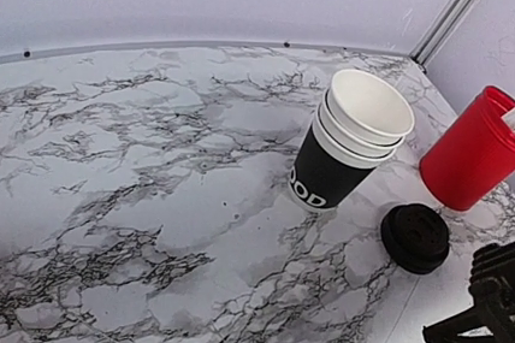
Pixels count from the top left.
The black lid seen at x=415, y=235 is placed, relative to the small black paper cup seen at x=327, y=171, to the right in this shot.
The small black paper cup seen at x=327, y=171 is the target; the vertical direction the black lid seen at x=415, y=235 needs to travel in the image is up.
